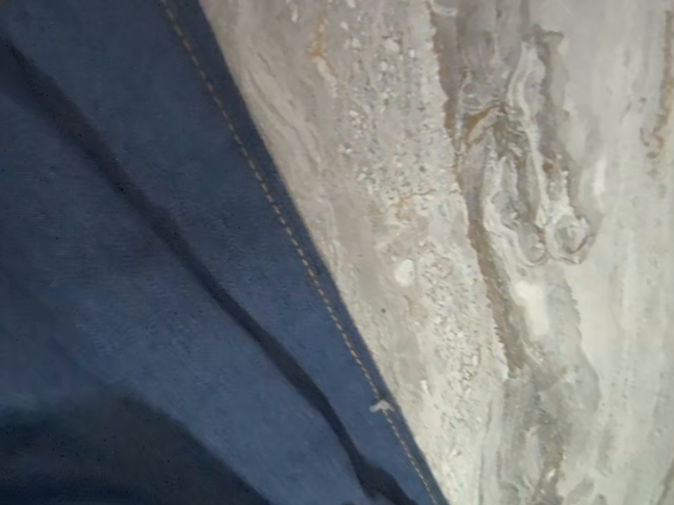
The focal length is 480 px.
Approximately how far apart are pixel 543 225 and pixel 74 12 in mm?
213

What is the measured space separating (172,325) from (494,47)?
0.163 meters

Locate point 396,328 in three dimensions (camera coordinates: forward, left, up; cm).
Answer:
(21.5, -2.2, -3.0)

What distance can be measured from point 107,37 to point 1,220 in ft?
0.195

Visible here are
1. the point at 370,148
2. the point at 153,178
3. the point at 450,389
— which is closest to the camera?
the point at 153,178

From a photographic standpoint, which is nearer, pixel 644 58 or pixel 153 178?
pixel 153 178

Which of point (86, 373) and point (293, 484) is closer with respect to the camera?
point (86, 373)

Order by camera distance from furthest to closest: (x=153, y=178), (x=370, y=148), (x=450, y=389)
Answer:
1. (x=450, y=389)
2. (x=370, y=148)
3. (x=153, y=178)

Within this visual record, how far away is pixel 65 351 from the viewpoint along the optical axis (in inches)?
5.43

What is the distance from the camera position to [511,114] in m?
0.228

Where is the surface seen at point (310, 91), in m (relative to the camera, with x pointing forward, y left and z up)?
(0.173, 0.011, 0.053)

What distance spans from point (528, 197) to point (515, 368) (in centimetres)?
7.6

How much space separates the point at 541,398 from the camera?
275 mm

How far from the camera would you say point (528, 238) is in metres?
0.248

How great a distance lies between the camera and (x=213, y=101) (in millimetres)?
154

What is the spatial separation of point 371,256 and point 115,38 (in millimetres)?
120

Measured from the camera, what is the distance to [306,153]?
0.579ft

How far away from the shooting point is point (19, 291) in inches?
5.00

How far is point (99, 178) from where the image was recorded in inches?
5.36

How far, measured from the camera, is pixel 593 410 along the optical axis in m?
0.301

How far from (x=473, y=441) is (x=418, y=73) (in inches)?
6.37

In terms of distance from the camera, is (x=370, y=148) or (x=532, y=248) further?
(x=532, y=248)

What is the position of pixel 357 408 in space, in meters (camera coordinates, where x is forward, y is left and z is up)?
(0.212, -0.006, -0.061)
